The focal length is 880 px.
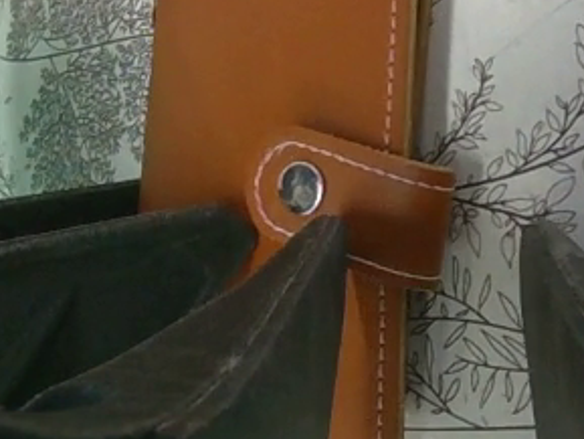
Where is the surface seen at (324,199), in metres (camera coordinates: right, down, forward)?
(0.006, -0.004, 0.160)

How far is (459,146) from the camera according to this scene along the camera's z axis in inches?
6.34

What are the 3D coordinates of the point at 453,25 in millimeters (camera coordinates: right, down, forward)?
(31, -37, 162)

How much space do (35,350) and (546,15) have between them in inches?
4.17

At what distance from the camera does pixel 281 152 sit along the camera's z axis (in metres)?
0.164

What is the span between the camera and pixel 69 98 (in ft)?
0.846

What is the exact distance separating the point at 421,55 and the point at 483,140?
0.022m

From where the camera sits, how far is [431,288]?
0.507 ft

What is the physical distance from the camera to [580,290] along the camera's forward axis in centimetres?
10.4

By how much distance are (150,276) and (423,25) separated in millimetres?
70

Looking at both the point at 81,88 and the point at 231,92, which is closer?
the point at 231,92

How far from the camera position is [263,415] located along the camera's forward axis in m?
0.087

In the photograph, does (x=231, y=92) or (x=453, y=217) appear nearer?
(x=453, y=217)

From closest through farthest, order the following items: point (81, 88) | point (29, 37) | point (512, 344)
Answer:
point (512, 344) → point (81, 88) → point (29, 37)

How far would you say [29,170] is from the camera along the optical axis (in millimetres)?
274

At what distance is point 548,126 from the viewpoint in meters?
0.147

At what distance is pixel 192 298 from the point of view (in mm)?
176

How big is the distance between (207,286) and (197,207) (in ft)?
0.051

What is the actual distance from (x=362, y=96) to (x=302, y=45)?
0.063 feet

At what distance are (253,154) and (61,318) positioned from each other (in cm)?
4.6

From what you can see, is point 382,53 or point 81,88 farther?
point 81,88

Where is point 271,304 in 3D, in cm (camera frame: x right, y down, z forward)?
(-0.2, 1.0, 10.6)

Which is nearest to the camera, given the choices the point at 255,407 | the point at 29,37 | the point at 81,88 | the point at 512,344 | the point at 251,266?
the point at 255,407
